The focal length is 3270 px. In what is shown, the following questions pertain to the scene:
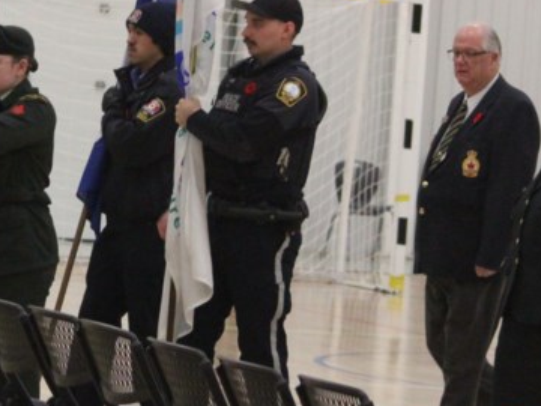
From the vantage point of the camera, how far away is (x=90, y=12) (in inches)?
1306

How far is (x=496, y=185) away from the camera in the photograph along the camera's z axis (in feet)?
43.4

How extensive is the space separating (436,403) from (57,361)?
27.1 feet

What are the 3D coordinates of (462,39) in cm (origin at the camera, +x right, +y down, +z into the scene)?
(78, -66, 1335)

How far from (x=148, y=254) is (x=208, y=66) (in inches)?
29.6

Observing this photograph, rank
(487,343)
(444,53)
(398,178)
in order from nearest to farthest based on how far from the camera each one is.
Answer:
(487,343), (398,178), (444,53)

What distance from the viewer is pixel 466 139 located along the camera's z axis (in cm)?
1347

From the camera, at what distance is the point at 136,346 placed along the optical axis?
28.7 ft

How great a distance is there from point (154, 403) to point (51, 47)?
24.3 metres

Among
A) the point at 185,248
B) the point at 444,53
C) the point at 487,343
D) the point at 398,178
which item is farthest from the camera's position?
the point at 444,53

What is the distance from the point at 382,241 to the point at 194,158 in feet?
62.4

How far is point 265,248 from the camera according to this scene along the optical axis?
1161 cm

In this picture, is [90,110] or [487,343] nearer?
[487,343]

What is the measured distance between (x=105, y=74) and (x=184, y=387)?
25072mm

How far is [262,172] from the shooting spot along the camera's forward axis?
1159 centimetres

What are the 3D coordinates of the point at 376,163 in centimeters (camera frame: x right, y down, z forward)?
(98, -37, 3050)

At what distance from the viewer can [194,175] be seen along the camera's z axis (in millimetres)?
11376

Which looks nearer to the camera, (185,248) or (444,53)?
(185,248)

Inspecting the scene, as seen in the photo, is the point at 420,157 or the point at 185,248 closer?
the point at 185,248

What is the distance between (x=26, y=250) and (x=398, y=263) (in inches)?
722

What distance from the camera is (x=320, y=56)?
31708 millimetres

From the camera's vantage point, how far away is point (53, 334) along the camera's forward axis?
9.48 m

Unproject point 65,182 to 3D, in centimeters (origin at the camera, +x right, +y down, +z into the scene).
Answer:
(-208, -21, 3323)
